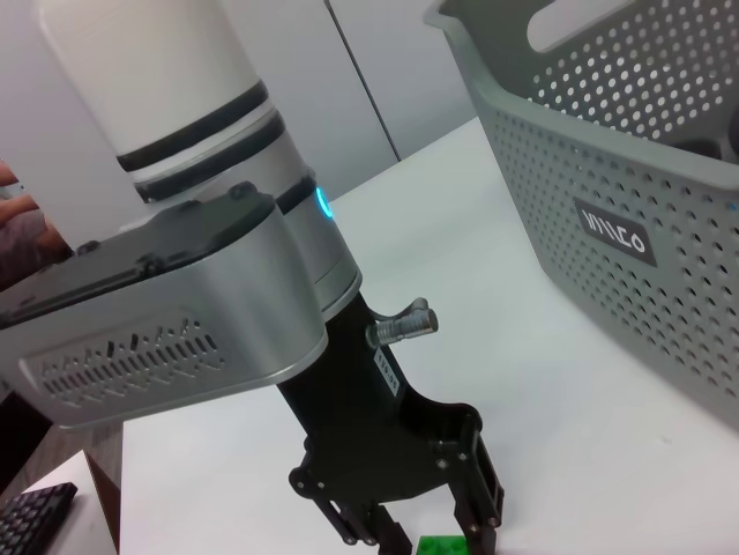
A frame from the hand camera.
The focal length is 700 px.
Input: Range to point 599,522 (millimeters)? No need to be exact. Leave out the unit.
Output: 324
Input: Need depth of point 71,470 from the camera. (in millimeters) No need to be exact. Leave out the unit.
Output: 976
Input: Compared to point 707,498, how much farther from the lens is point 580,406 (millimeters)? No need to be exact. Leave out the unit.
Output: 73
